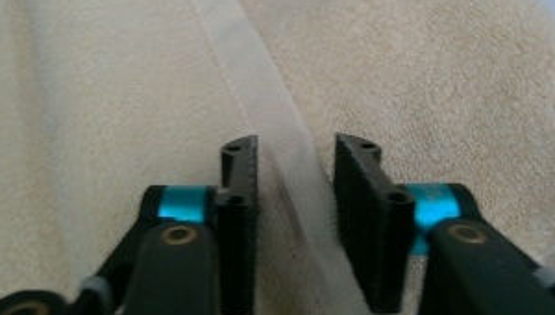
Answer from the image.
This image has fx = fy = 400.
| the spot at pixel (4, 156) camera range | 12 centimeters. |
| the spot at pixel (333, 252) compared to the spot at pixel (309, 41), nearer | The spot at pixel (333, 252). |
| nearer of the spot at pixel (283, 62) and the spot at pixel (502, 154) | The spot at pixel (502, 154). |
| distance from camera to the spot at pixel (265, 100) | 12 centimeters. |
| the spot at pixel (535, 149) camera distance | 10 centimeters. |
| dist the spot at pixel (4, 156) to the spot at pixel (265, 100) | 8 centimeters. |
